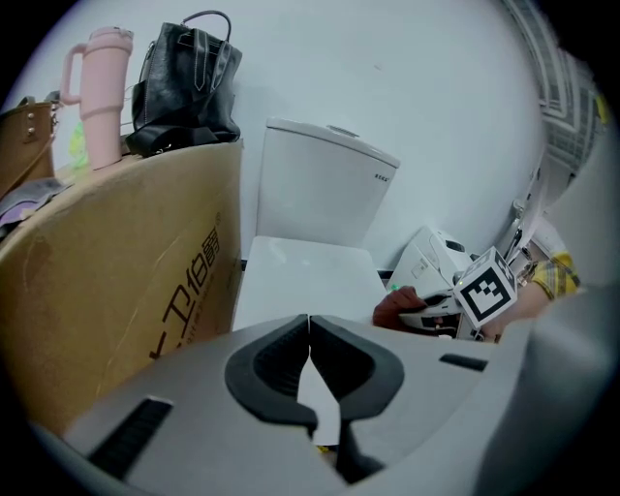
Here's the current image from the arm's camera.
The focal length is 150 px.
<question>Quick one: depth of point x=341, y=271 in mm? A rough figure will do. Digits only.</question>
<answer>365</answer>
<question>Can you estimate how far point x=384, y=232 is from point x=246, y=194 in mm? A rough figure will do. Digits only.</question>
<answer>713</answer>
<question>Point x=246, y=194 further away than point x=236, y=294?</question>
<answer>no</answer>
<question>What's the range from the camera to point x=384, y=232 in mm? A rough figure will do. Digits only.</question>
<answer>764</answer>
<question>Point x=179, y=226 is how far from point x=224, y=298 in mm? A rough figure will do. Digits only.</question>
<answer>349</answer>
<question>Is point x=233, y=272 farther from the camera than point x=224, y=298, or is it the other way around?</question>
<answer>point x=233, y=272</answer>
